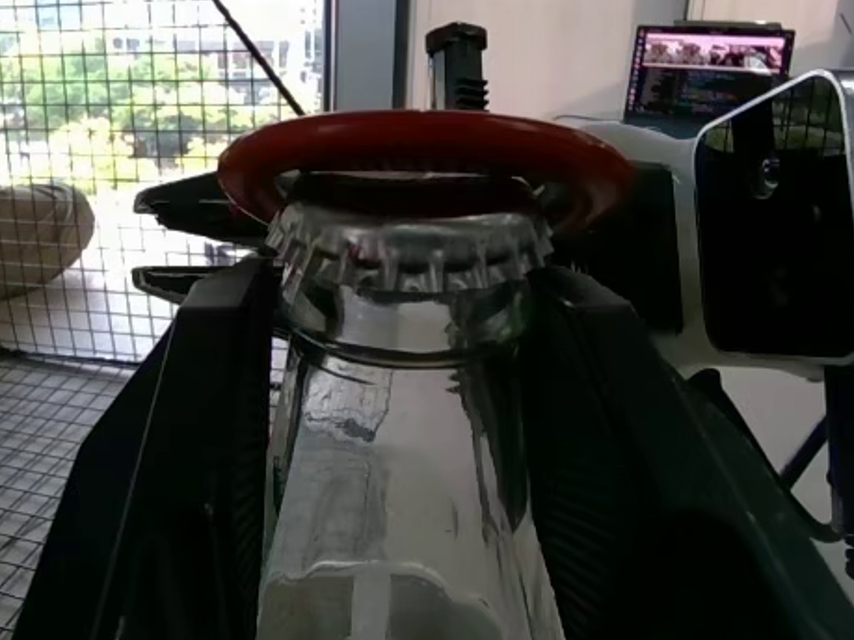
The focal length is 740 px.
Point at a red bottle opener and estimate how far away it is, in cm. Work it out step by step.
Pixel: (425, 159)
Edges: (218, 162), (635, 173)
Span in the image = sqrt((635 - 218)^2 + (173 - 162)^2) = 417 px
Actual span ≈ 4.6 cm
Distance = focal length * actual span / span in the image = 740 * 4.6 / 417 = 8.2 cm
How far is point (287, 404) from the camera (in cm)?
9.2
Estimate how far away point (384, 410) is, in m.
0.086
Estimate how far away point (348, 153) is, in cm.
7.7
